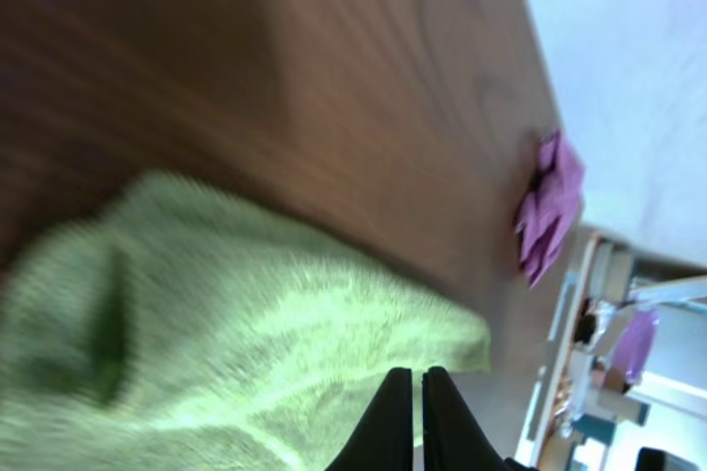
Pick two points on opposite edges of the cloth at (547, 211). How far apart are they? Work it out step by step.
Real size ≈ 17.7 cm
Opposite edges: (528, 279), (568, 142)
Apparent size = √((568 - 528)² + (279 - 142)²) = 143 px
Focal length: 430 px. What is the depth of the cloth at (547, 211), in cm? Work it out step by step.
Depth = focal length · real size / apparent size = 430 · 17.7 / 143 = 53.2 cm
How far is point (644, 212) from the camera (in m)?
0.939
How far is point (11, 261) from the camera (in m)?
0.104
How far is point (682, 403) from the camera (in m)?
2.449
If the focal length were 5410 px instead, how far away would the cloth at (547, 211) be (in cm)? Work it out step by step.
Depth = focal length · real size / apparent size = 5410 · 17.7 / 143 = 669.6 cm
